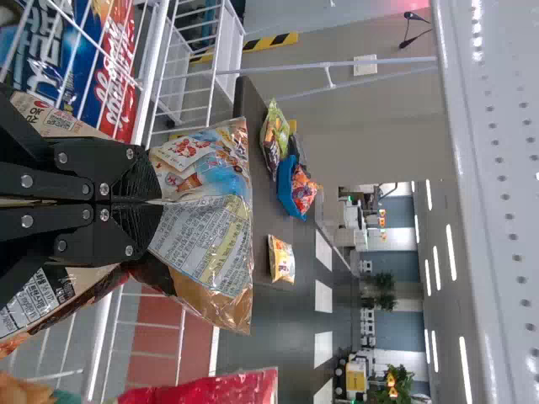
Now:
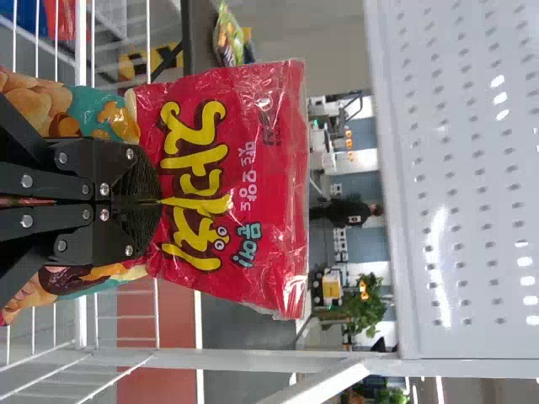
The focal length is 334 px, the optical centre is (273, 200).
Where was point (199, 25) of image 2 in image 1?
[248, 122]
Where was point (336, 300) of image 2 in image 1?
[360, 394]
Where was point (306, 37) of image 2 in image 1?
[350, 133]
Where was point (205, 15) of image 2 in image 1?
[255, 114]
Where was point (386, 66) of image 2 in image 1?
[494, 286]
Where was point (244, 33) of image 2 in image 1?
[290, 126]
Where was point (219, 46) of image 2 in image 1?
[265, 142]
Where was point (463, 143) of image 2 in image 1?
out of view
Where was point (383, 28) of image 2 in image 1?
[487, 233]
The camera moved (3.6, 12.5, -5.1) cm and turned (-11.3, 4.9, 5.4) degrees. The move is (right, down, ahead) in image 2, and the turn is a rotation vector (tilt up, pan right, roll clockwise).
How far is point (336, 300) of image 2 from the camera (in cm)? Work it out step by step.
In image 1: (360, 394)
Lens distortion: small
With the camera's turn undone = (360, 394) rotated by (11.3, -4.9, -5.4) degrees = (337, 305)
Disparity in y = 305 - 300 = 5 px, too small to triangulate
Depth by eye: about 782.3 cm
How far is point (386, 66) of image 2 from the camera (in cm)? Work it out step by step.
In image 1: (494, 286)
Lens distortion: small
With the camera's turn undone = (494, 286) rotated by (11.3, -4.9, -5.4) degrees = (454, 198)
Disparity in y = 198 - 66 = 132 px
Pixels from centre = 198 - 200 = -2 px
Depth = (focal length * move down - pixels from centre * move ahead) / disparity = (334 * 12.5 - (-2) * (-5.1)) / 132 = (4175 - 10.2) / 132 = 4164.8 / 132 = 31.6 cm
